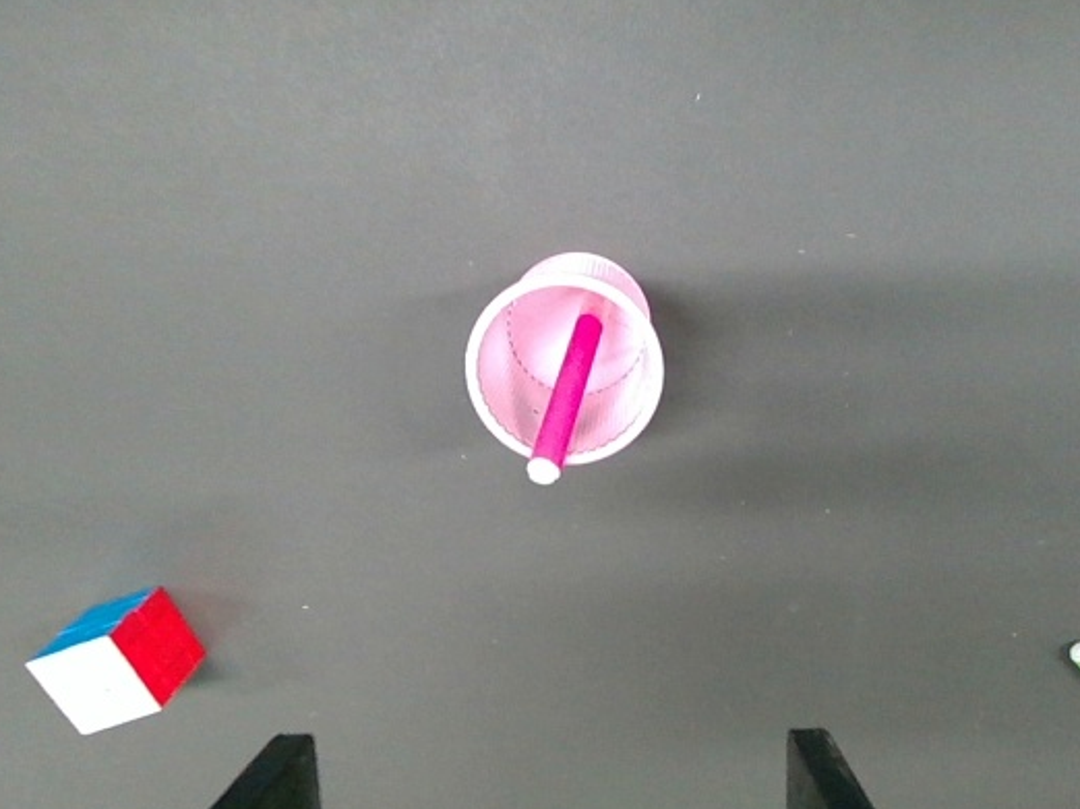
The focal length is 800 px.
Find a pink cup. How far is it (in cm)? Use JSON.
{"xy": [565, 363], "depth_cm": 39.7}
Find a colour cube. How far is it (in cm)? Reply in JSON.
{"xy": [125, 658], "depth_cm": 48.8}
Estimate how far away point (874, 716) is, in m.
0.56
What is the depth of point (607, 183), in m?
0.42
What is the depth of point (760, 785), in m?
0.58
